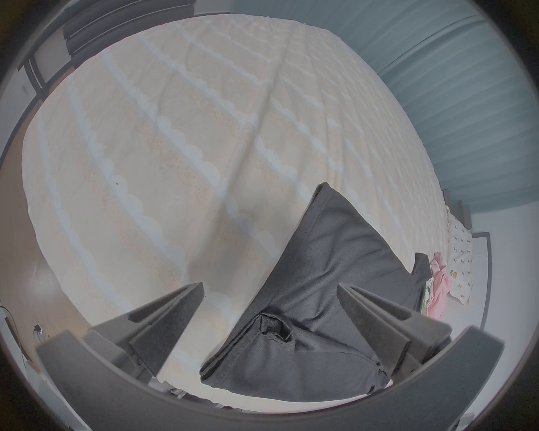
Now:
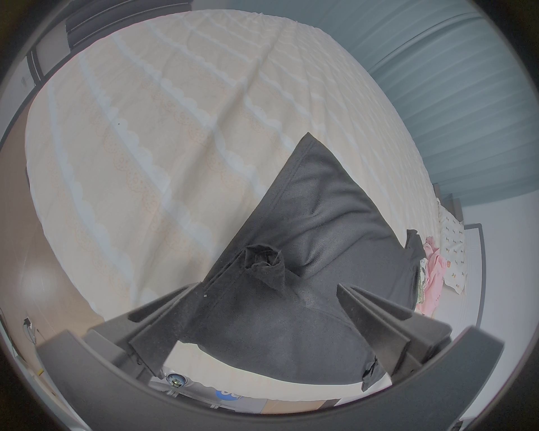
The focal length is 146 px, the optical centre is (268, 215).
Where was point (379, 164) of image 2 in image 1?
[393, 192]
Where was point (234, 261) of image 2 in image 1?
[251, 324]
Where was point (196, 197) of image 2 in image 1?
[212, 270]
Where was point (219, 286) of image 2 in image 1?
[239, 344]
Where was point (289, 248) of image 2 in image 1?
[301, 305]
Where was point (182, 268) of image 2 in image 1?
[204, 331]
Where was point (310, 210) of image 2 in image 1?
[324, 266]
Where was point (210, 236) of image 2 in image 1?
[228, 304]
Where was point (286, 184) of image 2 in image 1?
[301, 245]
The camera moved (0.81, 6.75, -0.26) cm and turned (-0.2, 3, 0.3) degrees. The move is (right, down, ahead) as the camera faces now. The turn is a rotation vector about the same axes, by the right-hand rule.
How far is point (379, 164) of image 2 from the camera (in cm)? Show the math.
In image 1: (393, 192)
Lens distortion: too large to triangulate
Estimated depth ~ 29.1 cm
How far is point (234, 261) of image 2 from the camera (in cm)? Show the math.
In image 1: (251, 324)
Lens distortion: too large to triangulate
Estimated depth ~ 12.7 cm
